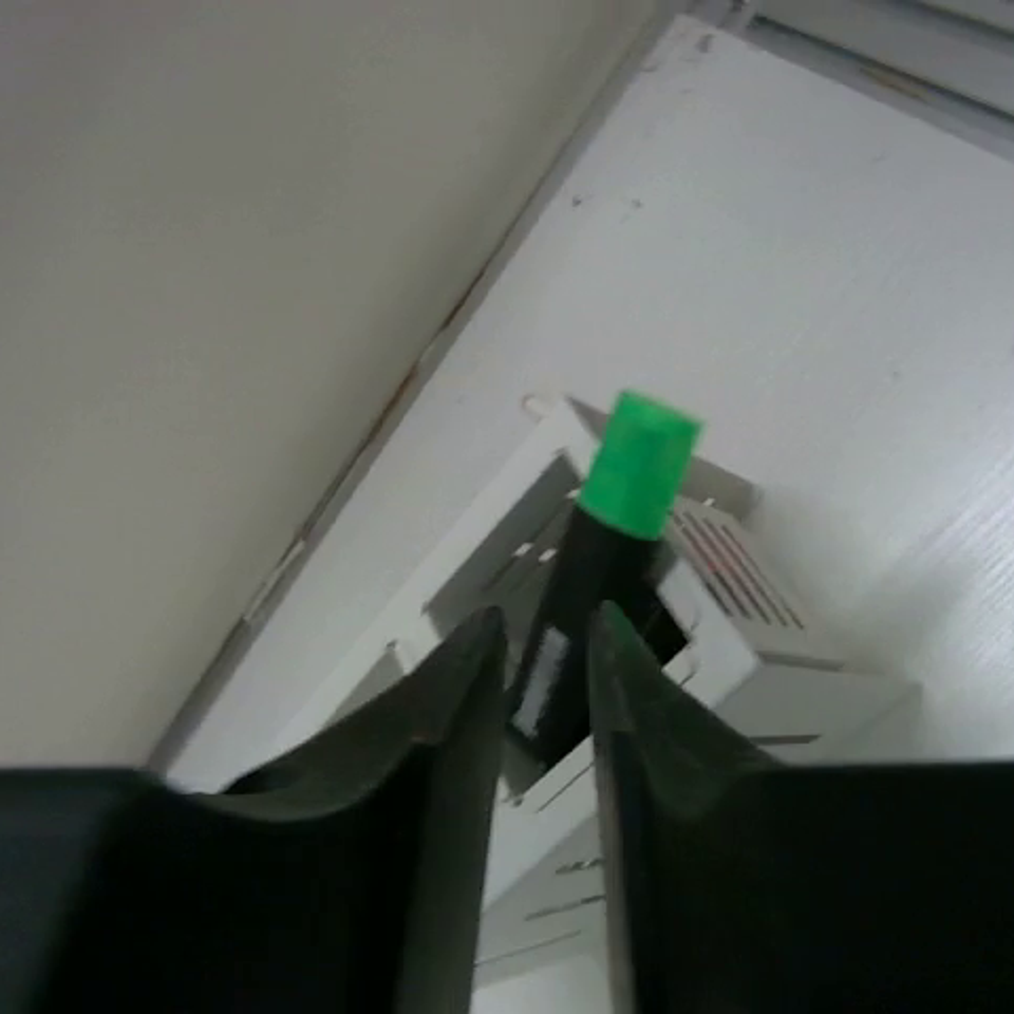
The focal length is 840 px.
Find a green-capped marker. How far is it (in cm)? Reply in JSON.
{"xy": [607, 550], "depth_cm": 21.9}
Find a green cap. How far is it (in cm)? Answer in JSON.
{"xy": [641, 465], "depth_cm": 21.4}
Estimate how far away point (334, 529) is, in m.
0.55
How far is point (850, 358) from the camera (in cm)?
34.3
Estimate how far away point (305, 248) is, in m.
0.46
